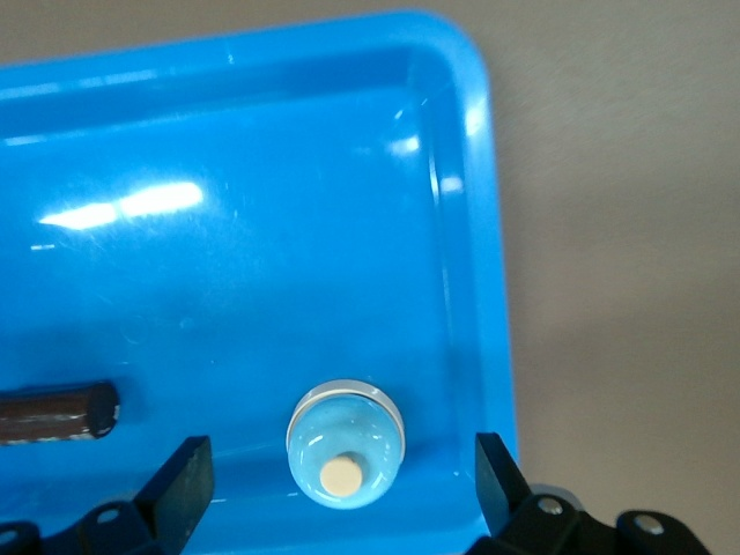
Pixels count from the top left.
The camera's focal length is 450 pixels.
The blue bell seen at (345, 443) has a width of 2.4 inches.
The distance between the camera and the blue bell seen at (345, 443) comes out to 8.5 inches.
